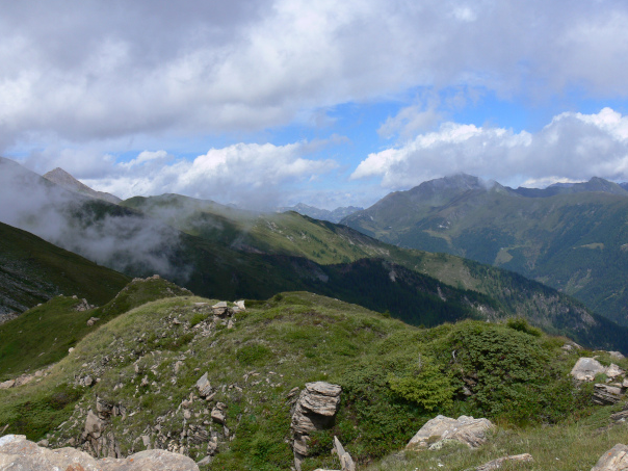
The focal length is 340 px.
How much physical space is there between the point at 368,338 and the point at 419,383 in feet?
34.1

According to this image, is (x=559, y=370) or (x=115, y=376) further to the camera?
(x=115, y=376)

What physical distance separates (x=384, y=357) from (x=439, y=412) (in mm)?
5267

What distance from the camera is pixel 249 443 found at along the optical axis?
57.3 feet

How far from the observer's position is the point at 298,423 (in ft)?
56.6

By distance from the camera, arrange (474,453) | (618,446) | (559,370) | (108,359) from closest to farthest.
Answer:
1. (618,446)
2. (474,453)
3. (559,370)
4. (108,359)

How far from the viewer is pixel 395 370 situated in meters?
19.1

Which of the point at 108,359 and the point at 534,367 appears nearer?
the point at 534,367

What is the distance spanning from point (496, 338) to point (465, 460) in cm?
1011

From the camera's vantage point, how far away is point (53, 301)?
7444 cm

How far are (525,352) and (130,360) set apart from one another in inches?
1112

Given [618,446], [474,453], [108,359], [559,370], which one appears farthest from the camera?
[108,359]

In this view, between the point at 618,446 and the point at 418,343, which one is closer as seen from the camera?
the point at 618,446

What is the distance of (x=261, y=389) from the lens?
2053cm

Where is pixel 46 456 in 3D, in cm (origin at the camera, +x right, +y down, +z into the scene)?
(-770, 641, 979)

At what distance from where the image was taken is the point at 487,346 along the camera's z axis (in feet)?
60.1

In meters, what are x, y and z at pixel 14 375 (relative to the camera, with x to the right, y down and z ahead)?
(-40.43, 19.09, 45.91)

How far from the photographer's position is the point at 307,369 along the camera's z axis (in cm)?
2212

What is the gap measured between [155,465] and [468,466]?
9.89 meters

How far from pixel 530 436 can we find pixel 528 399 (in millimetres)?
4173

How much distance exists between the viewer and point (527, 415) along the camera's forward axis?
14.8m

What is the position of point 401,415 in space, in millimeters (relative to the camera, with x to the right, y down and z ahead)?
(4328, 8912, 16578)

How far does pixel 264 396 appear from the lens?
19992 mm
